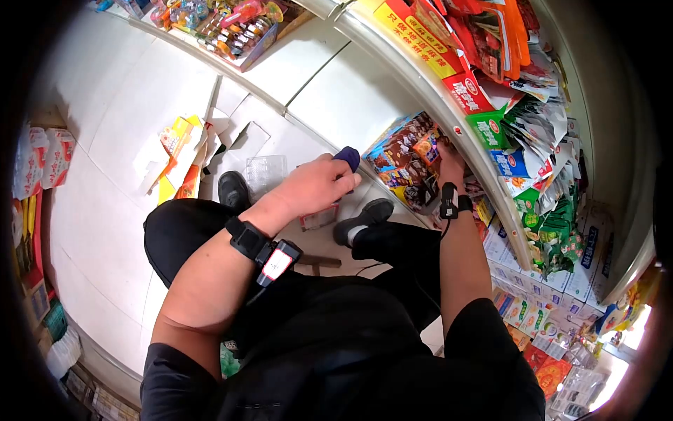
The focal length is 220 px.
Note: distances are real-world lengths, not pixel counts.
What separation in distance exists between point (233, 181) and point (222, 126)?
0.203 metres

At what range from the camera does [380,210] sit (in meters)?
0.833

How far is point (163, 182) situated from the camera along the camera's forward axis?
1.805 feet

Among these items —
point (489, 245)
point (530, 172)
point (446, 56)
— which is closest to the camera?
point (446, 56)

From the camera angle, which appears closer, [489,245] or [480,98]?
[480,98]

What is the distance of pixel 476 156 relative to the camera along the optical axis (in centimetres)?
31.6

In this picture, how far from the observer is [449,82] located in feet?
0.758

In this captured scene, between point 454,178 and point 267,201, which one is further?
point 454,178

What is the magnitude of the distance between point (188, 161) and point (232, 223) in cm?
51.7

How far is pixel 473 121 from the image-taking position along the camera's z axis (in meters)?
0.260

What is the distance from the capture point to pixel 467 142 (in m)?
0.301

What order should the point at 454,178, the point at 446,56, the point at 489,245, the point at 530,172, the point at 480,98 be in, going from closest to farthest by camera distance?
the point at 446,56
the point at 480,98
the point at 530,172
the point at 454,178
the point at 489,245

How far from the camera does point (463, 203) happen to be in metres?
0.396

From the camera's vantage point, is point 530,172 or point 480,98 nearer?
point 480,98

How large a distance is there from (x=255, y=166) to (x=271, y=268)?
21.28 inches

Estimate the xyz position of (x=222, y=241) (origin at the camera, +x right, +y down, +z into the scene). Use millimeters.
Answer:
(-145, 33, 233)

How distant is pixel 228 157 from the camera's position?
660mm

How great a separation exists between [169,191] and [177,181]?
0.150ft

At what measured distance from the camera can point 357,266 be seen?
2.919 feet

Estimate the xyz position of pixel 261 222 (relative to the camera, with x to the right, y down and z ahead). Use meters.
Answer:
(-0.098, 0.010, 0.253)

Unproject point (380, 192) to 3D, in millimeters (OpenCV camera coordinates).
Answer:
(161, -92, 883)

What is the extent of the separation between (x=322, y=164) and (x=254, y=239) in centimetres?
14.2

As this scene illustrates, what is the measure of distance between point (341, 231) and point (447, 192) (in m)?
0.493
